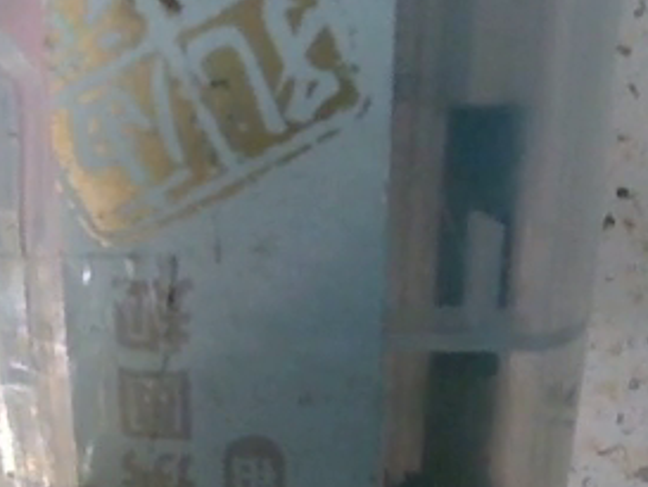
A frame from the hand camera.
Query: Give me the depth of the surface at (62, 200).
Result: I'd say 6.6 centimetres.
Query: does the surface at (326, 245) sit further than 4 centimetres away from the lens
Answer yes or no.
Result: yes
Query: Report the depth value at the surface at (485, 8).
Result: About 6.5 centimetres.
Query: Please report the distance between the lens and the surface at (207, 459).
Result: About 6.9 centimetres.
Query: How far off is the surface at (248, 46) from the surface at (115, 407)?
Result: Approximately 2.8 centimetres.
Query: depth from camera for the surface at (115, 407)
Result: 6.9 centimetres, roughly.
